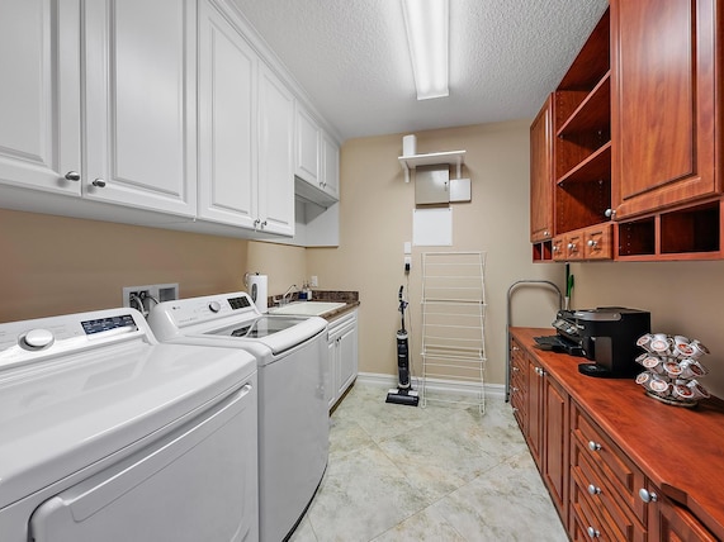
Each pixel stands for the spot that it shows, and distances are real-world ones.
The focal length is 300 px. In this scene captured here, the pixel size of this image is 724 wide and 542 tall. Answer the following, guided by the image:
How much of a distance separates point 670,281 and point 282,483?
2.00 meters

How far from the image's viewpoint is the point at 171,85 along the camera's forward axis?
4.38 feet

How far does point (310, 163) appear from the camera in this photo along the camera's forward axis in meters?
2.62

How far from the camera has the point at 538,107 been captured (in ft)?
8.42

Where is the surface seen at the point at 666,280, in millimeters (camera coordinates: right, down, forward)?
(1469, 46, 1382)

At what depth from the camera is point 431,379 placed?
3.03 m

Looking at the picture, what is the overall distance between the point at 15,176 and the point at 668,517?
1.92 meters

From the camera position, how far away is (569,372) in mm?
1427

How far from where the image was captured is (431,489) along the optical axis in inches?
67.7

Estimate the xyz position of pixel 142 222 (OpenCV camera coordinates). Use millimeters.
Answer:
(-1054, -236, 1534)

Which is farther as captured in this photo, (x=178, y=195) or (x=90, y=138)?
(x=178, y=195)

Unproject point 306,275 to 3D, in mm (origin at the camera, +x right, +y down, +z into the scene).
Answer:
(-607, 51, 3434)

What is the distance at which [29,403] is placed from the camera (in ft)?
2.49

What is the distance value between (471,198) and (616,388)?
2.07 metres

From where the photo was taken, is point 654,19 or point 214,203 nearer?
point 654,19

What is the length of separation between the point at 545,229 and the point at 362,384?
229cm

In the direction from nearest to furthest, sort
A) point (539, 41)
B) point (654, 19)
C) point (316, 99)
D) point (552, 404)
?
point (654, 19), point (552, 404), point (539, 41), point (316, 99)

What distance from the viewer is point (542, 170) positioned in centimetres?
222

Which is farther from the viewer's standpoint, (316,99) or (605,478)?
(316,99)

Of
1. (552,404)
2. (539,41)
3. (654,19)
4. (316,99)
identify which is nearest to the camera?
(654,19)

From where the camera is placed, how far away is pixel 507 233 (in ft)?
9.28

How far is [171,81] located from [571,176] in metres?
2.19

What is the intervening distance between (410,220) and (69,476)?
9.36 ft
